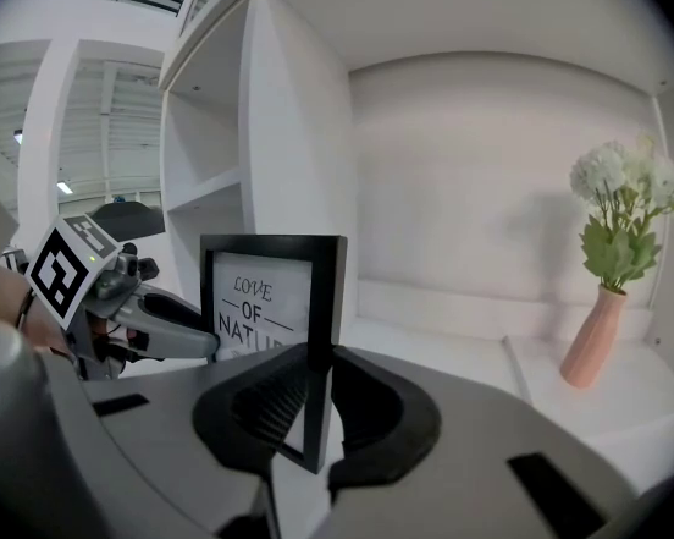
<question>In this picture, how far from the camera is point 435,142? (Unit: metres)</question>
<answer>0.250 m</answer>
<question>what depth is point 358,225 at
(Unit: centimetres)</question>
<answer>34.9 cm</answer>
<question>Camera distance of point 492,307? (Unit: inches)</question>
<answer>10.6 in</answer>
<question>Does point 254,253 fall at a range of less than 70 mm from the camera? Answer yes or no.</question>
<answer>No</answer>
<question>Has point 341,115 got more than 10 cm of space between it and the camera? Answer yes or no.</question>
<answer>Yes</answer>
